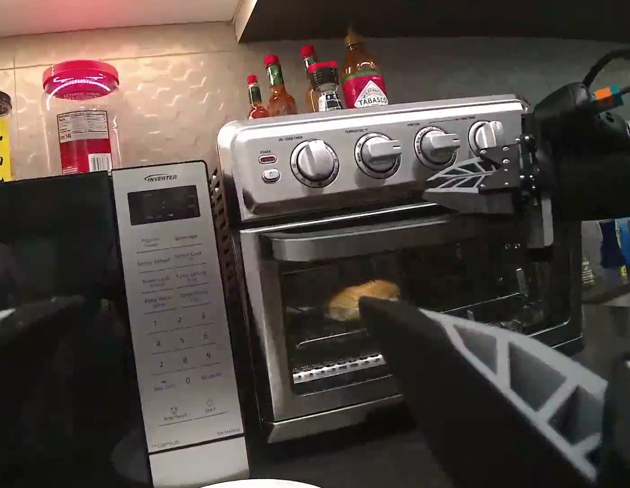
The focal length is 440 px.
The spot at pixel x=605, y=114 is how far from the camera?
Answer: 312 millimetres
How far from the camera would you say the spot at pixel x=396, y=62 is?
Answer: 921 millimetres
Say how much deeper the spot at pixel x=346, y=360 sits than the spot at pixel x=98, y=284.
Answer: 124 millimetres
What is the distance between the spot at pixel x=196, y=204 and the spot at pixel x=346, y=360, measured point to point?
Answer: 224 millimetres
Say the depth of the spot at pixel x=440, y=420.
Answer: 91 millimetres
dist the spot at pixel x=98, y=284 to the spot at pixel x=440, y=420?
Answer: 327 millimetres
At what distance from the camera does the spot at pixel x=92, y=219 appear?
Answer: 346 millimetres
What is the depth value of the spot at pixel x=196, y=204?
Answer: 381 millimetres
